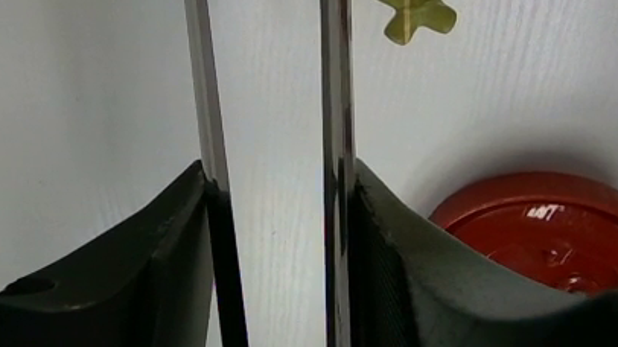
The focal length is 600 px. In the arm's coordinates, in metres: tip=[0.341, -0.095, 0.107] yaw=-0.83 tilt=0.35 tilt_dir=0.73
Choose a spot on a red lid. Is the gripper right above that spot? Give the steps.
Red lid: at (568, 232)
Where the gripper would land: (279, 24)
Offset right in the picture ≈ 0.126 m
Offset up in the picture ≈ -0.091 m
Picture right, in the arm's axes = (cos(yaw), sin(yaw)) = (cos(-0.83), sin(-0.83)) = (0.675, -0.738)
Picture up, in the arm's axes = (-sin(yaw), cos(yaw)) = (0.738, 0.675)
Move = offset right * picture right + offset up * picture up = 0.126 * (0.675, -0.738) + (-0.091) * (0.738, 0.675) = (0.018, -0.154) m
Goal = tip + move = (0.341, -0.095) + (0.018, -0.154) = (0.359, -0.249) m
Distance to move = sqrt(0.018^2 + (-0.154)^2) = 0.155 m
Lined up (within 0.02 m)? 0.155 >= 0.02, so no
